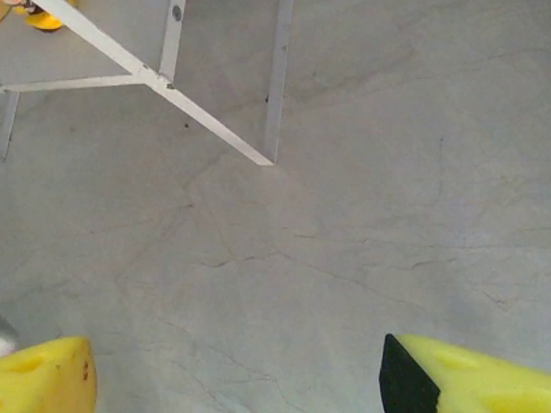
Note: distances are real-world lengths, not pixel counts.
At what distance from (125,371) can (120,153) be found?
0.588 ft

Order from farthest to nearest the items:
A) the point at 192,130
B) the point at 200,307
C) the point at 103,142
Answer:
1. the point at 103,142
2. the point at 192,130
3. the point at 200,307

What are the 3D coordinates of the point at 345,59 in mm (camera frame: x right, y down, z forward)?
(52, -111, 388)

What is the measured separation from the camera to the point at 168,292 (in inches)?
15.70

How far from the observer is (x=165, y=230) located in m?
0.410

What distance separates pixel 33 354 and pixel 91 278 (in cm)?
36.4

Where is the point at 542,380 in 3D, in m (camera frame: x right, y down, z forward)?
(0.037, 0.024, 0.076)

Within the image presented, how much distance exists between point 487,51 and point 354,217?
143 millimetres

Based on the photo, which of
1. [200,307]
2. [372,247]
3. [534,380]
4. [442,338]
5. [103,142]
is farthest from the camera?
[103,142]

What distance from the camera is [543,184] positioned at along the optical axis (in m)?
0.329

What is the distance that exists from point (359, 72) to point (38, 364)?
342 mm

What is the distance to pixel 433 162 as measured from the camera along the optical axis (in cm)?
35.3

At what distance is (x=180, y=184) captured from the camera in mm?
413

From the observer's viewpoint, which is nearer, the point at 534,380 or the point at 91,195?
the point at 534,380

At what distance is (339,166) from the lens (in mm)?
374

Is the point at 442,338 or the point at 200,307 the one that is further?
the point at 200,307

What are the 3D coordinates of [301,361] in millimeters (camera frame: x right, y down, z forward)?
(17, 103, 357)

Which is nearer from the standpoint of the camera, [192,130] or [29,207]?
[192,130]

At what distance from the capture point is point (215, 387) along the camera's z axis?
0.373m

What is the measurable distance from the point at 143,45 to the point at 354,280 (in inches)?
8.09

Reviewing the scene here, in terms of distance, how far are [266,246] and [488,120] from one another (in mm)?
172

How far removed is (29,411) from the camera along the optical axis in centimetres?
6.6

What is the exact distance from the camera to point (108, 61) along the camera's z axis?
0.828 ft
